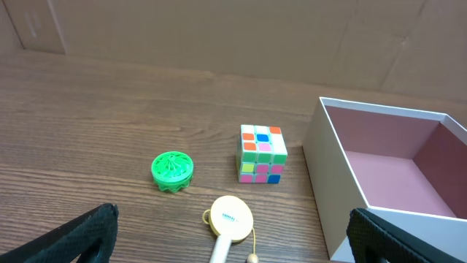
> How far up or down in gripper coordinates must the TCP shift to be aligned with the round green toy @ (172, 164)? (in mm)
Move the gripper 96 millimetres down.
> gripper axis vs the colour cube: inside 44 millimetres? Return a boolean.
false
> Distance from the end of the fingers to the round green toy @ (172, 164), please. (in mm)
Looks like 218 millimetres.
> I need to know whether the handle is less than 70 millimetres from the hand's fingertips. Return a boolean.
false
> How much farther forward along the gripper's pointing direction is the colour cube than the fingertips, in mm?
Looks like 179 millimetres.
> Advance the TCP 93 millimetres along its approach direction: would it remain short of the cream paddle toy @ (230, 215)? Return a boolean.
true
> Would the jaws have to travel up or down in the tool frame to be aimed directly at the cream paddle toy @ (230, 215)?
Shift down.
